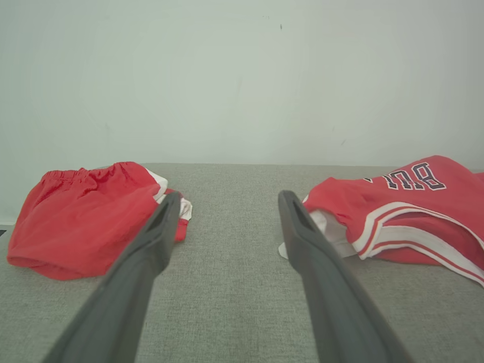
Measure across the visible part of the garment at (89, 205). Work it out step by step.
Actual size ≈ 17.9 cm
Edge pixels: (36, 271), (124, 162)
Size in pixels = √((124 − 36)² + (271 − 162)²) = 140 px
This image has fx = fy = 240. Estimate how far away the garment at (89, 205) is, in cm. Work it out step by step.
Depth = focal length × actual size ÷ size in pixels = 240 × 17.9 ÷ 140 = 30.7 cm
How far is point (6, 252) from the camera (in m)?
0.278
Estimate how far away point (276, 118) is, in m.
0.583
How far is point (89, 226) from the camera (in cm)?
23.4
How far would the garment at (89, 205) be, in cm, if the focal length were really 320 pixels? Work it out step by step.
Depth = focal length × actual size ÷ size in pixels = 320 × 17.9 ÷ 140 = 40.9 cm
